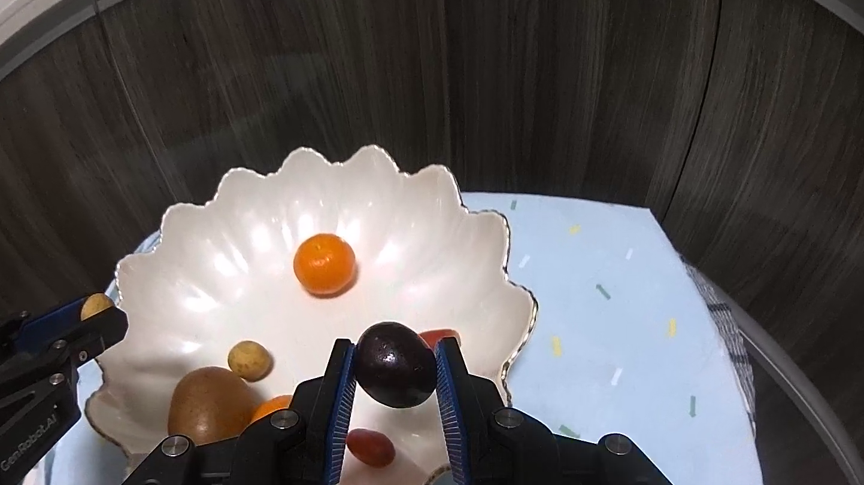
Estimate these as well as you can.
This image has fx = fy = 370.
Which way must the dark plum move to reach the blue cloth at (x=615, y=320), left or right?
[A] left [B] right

[B] right

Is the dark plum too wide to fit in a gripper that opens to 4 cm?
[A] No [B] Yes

[A] No

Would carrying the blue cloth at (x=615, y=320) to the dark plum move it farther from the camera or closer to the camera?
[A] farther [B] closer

[B] closer

